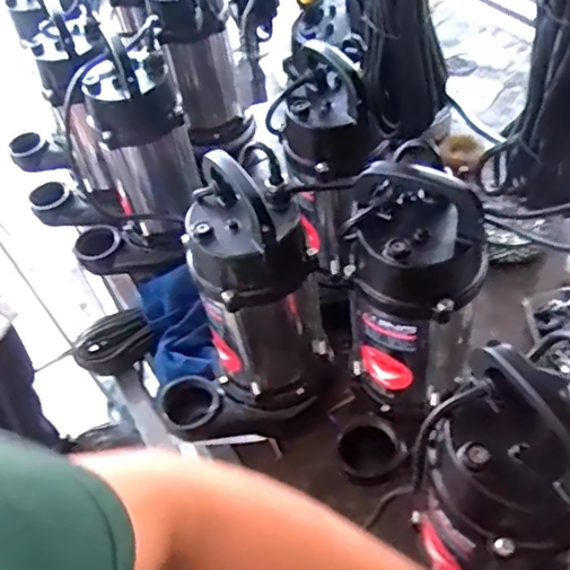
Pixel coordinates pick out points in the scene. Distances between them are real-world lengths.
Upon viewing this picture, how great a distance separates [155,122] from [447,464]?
0.554 m

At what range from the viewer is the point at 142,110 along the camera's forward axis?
804mm

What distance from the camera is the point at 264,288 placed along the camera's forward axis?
0.617 metres

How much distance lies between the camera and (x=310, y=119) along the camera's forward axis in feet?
2.304

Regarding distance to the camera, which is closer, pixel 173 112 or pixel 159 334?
pixel 173 112

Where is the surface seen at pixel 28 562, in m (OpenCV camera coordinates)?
(-0.110, 0.119, 0.266)

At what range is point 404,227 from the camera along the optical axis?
593 millimetres

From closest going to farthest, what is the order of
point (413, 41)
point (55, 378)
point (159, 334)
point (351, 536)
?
point (351, 536) → point (413, 41) → point (159, 334) → point (55, 378)

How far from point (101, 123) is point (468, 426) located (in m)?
0.591

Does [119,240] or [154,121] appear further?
[119,240]

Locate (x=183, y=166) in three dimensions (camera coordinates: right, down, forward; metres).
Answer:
(-0.144, -0.167, 0.901)

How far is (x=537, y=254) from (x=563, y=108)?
0.507 metres

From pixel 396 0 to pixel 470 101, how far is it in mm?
702

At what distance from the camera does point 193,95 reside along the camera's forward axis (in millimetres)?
1142

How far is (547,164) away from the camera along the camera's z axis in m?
0.525

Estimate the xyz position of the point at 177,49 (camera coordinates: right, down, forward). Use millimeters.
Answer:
(-171, -375, 1023)

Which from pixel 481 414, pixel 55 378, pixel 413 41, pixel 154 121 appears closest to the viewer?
pixel 481 414

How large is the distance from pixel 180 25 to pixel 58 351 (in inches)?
39.94

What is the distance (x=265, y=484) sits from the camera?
1.359 ft

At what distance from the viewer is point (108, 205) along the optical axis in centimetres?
105.7

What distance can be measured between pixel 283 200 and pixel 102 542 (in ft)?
1.252

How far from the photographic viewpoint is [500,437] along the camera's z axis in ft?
1.494
